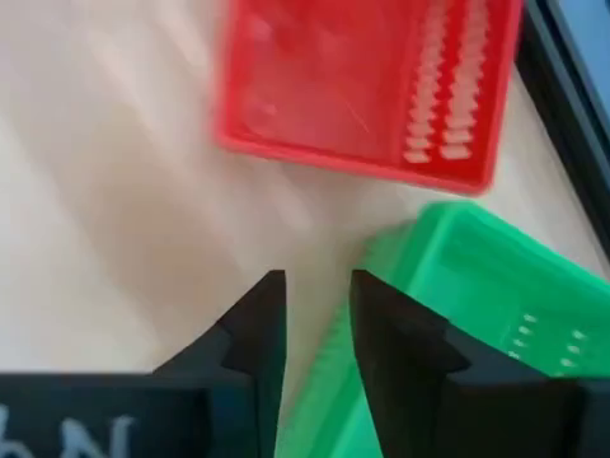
the green basket at x=567, y=323 fingertip range	6.7 in
the red basket at x=366, y=82 depth (from camera)	8.1 in
shift to point the jaws at the red basket at x=366, y=82	1.4 in to the right and 2.0 in up
